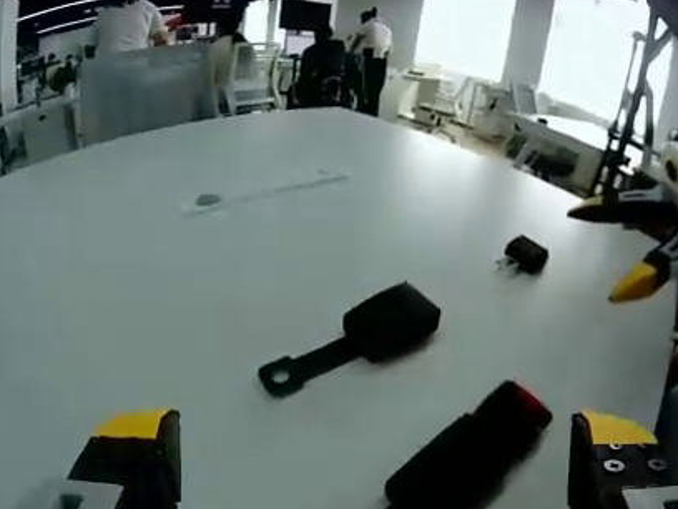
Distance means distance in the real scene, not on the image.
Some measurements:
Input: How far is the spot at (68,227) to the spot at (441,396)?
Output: 533 mm.
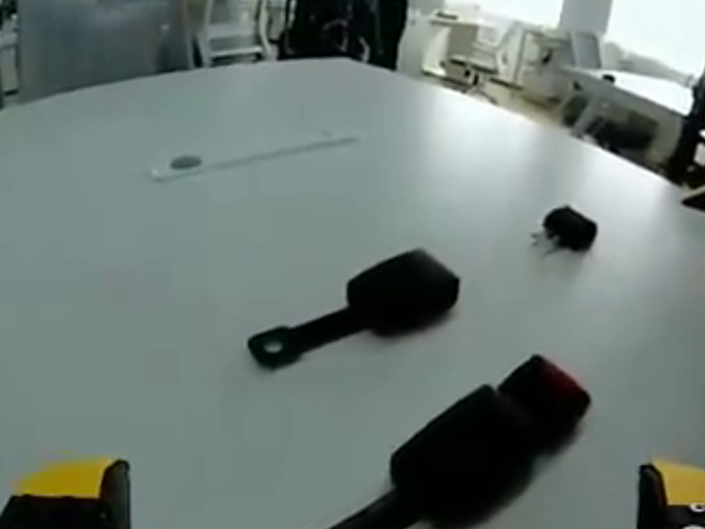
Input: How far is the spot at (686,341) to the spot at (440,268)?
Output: 238 mm.
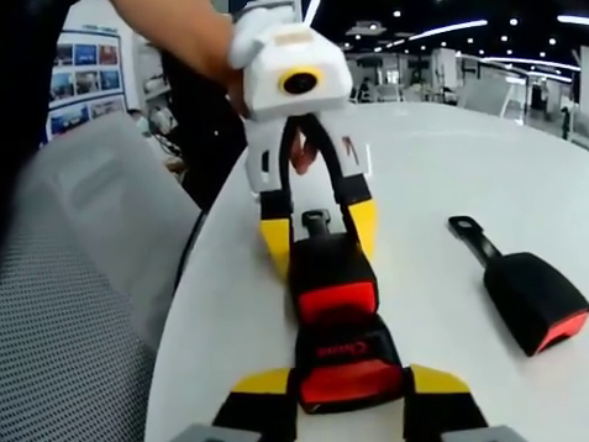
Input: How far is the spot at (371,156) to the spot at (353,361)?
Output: 388 mm.
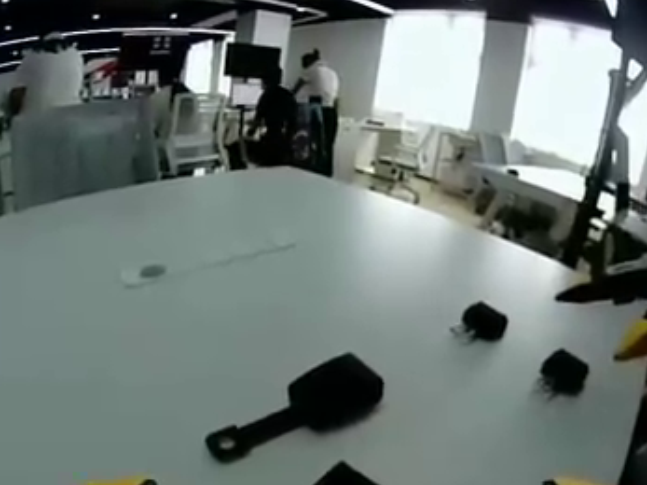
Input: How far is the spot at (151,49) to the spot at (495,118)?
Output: 3825 mm.
